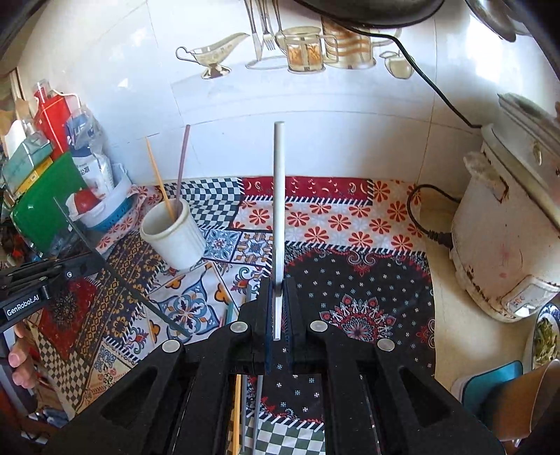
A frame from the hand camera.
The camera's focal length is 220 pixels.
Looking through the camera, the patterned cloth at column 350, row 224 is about 35.9 cm away.
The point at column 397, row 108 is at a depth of 25.1 cm.
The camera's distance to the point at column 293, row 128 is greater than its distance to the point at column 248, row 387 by 11.7 cm.
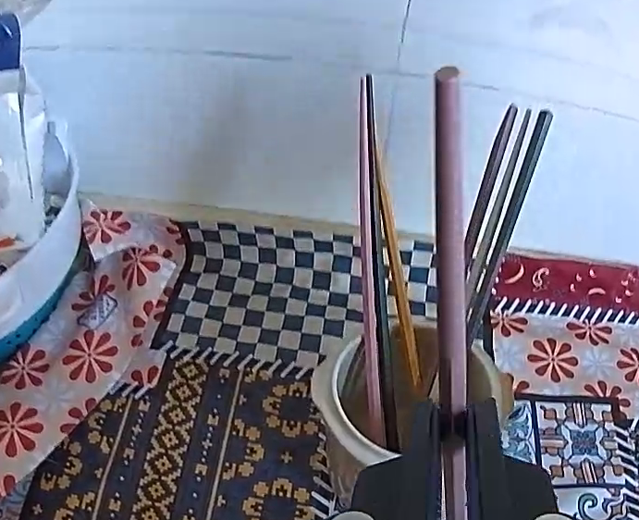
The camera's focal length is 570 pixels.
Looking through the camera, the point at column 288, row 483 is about 32.9 cm away.
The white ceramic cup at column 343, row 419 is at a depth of 26.0 cm.
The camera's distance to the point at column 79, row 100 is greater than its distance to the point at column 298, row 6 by 6.8 cm.
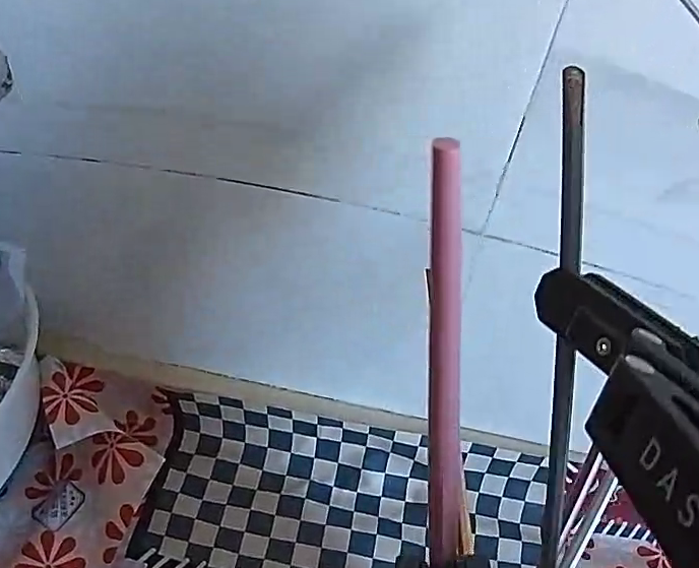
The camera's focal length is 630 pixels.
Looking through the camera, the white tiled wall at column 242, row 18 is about 24.7 cm away.
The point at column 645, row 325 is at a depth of 14.6 cm.
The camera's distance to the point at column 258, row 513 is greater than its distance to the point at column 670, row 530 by 25.2 cm.
